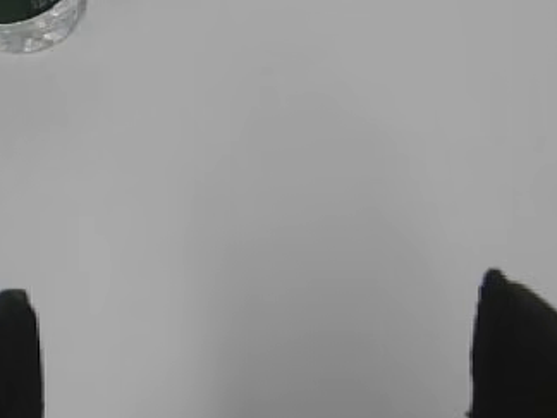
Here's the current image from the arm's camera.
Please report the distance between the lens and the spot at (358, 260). 14.7 inches or so.
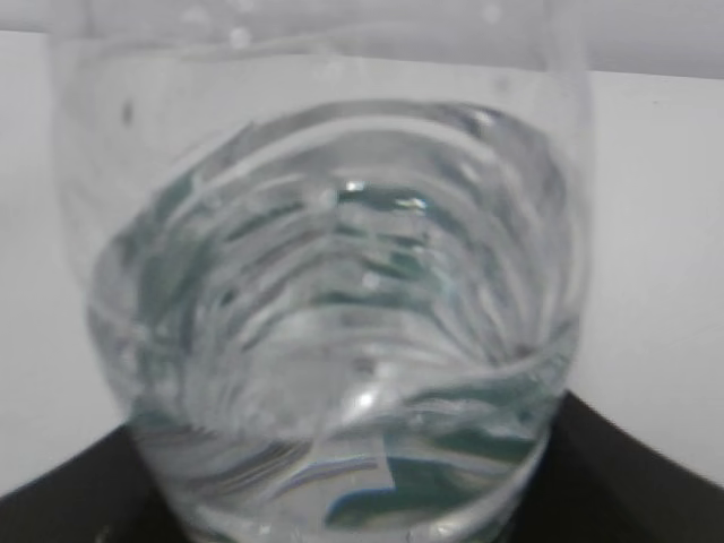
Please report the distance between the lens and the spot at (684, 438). 6.2 inches or so.
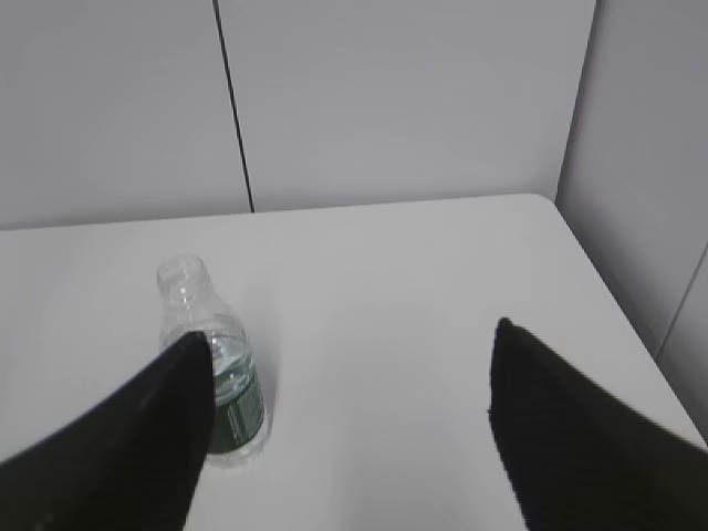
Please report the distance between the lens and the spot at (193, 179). 26.3 inches or so.
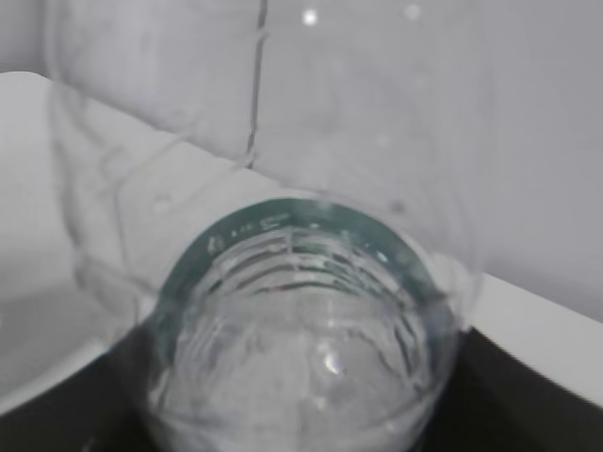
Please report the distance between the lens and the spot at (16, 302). 11.9 inches or so.
